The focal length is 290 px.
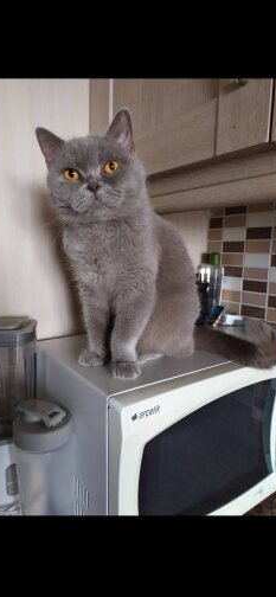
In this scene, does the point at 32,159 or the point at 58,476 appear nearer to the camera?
the point at 58,476

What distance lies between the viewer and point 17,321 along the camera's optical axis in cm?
62

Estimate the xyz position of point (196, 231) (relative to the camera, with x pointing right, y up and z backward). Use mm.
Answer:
(212, 244, -1058)

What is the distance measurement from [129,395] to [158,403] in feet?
0.14

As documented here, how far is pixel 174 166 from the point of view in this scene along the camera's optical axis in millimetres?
597

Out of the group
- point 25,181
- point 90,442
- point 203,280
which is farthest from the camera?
point 203,280

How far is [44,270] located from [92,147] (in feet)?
1.18

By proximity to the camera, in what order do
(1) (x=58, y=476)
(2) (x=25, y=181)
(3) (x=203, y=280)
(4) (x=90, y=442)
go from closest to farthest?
(4) (x=90, y=442)
(1) (x=58, y=476)
(2) (x=25, y=181)
(3) (x=203, y=280)

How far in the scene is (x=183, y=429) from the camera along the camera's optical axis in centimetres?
49

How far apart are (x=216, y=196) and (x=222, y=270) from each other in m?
0.47

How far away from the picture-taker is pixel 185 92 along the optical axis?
58 centimetres

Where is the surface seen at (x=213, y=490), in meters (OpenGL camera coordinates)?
(0.14, -0.36, -0.55)

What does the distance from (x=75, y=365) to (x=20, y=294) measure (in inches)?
11.2

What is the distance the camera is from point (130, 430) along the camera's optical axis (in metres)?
0.38

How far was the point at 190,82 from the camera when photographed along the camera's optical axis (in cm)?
56

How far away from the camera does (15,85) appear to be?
65 centimetres

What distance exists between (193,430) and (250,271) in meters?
0.62

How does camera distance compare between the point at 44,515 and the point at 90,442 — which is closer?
the point at 90,442

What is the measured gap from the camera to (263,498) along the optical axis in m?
0.61

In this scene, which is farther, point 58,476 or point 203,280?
point 203,280

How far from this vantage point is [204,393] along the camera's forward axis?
48 cm

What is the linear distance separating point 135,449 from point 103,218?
1.18 ft

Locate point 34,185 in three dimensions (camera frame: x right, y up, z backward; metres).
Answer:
(-0.26, 0.28, -0.70)
